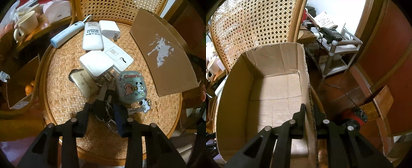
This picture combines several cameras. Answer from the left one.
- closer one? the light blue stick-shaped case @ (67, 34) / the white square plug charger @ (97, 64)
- the white square plug charger
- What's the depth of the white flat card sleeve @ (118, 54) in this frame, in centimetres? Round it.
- 16 centimetres
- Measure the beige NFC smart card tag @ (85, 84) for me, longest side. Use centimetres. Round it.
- 5 centimetres
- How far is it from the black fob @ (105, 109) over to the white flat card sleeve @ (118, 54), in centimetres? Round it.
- 12 centimetres
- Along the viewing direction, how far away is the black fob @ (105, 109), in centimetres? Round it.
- 12 centimetres
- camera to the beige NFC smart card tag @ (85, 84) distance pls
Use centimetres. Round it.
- 14 centimetres
